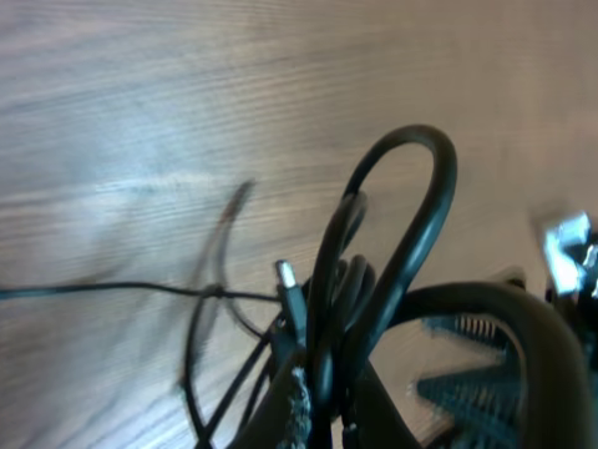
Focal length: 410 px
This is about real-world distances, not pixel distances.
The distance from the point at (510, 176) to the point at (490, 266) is 13.5cm.
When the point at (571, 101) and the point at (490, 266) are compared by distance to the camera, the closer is the point at (490, 266).
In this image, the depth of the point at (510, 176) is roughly 55.9cm.
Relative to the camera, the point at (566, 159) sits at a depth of 63.3cm.
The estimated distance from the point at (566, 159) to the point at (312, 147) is 49.0cm.
